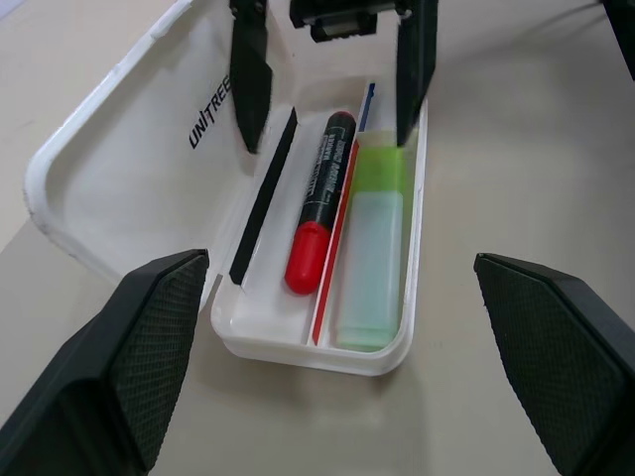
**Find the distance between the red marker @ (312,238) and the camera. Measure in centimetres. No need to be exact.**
It's 19 cm away.

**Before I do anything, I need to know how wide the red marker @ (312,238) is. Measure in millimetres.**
roughly 18 mm

